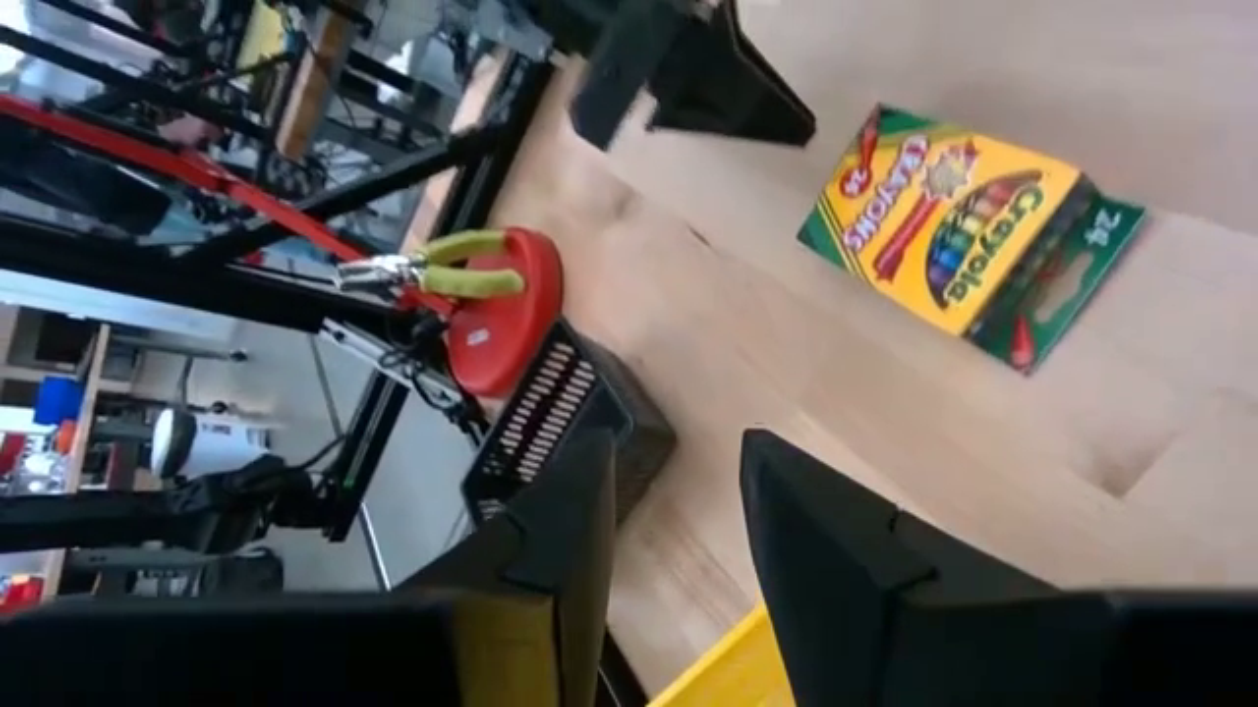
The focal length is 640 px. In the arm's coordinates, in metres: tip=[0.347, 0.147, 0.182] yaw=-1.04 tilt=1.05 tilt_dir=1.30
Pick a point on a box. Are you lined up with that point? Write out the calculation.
Box: pixel (964, 222)
Where the gripper would land if lowered straight down: (1072, 508)
Offset right in the image ≈ -0.008 m
Offset up in the image ≈ 0.108 m
Image right, in the arm's axes = (cos(yaw), sin(yaw)) = (cos(-1.04), sin(-1.04)) = (0.506, -0.862)
Image up, in the arm's axes = (-sin(yaw), cos(yaw)) = (0.862, 0.506)
Move = offset right * image right + offset up * image up = -0.008 * (0.506, -0.862) + 0.108 * (0.862, 0.506) = (0.089, 0.062) m
New position = tip + move = (0.347, 0.147) + (0.089, 0.062) = (0.436, 0.209) m
Length of the move = sqrt(0.089^2 + 0.062^2) = 0.108 m
Lined up (within 0.02 m)? 0.108 >= 0.02, so no
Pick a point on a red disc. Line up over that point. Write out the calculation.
Red disc: pixel (500, 325)
Where the gripper would land if lowered straight down: (1072, 508)
Offset right in the image ≈ -0.361 m
Offset up in the image ≈ 0.162 m
Image right, in the arm's axes = (cos(yaw), sin(yaw)) = (cos(-1.04), sin(-1.04)) = (0.506, -0.862)
Image up, in the arm's axes = (-sin(yaw), cos(yaw)) = (0.862, 0.506)
Move = offset right * image right + offset up * image up = -0.361 * (0.506, -0.862) + 0.162 * (0.862, 0.506) = (-0.043, 0.393) m
New position = tip + move = (0.347, 0.147) + (-0.043, 0.393) = (0.304, 0.540) m
Length of the move = sqrt((-0.043)^2 + 0.393^2) = 0.395 m
Lined up before the move (within 0.02 m)? 0.395 >= 0.02, so no
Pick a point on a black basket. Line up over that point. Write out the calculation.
Black basket: pixel (578, 391)
Where the gripper would land if lowered straight down: (1072, 508)
Offset right in the image ≈ -0.269 m
Offset up in the image ≈ 0.091 m
Image right, in the arm's axes = (cos(yaw), sin(yaw)) = (cos(-1.04), sin(-1.04)) = (0.506, -0.862)
Image up, in the arm's axes = (-sin(yaw), cos(yaw)) = (0.862, 0.506)
Move = offset right * image right + offset up * image up = -0.269 * (0.506, -0.862) + 0.091 * (0.862, 0.506) = (-0.058, 0.278) m
New position = tip + move = (0.347, 0.147) + (-0.058, 0.278) = (0.289, 0.425) m
Length of the move = sqrt((-0.058)^2 + 0.278^2) = 0.284 m
Lined up before the move (within 0.02 m)? 0.284 >= 0.02, so no
